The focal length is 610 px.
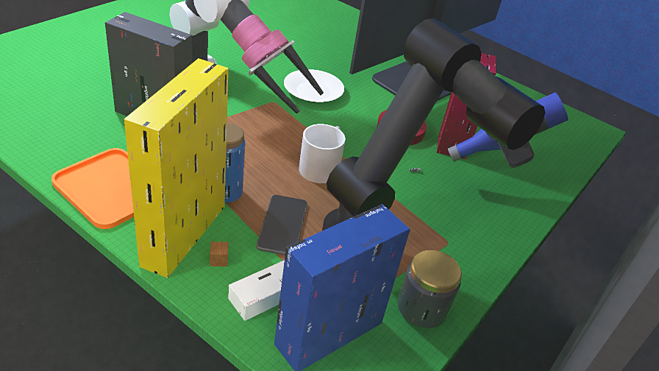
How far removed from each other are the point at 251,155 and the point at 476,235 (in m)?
0.477

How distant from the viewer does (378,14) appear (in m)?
1.292

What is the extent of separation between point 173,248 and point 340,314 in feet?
0.979

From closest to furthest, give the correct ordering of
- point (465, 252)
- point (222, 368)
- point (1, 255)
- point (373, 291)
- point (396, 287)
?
point (373, 291), point (396, 287), point (465, 252), point (222, 368), point (1, 255)

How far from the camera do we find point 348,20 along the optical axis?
180.5cm

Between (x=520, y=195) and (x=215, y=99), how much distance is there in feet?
2.245

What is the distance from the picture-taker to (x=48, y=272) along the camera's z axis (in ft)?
5.937

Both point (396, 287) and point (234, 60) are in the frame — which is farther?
point (234, 60)

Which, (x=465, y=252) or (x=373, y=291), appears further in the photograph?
(x=465, y=252)

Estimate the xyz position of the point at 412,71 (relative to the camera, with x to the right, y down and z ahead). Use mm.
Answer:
(129, -177, 943)

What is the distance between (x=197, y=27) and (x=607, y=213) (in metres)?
1.774

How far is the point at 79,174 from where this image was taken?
3.753ft

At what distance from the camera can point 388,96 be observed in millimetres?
1508

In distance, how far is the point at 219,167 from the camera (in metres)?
1.045

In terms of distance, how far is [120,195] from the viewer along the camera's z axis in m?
1.117

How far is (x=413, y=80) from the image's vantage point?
93.8cm

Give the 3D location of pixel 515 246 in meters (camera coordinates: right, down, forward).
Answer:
(0.352, 0.116, 1.155)
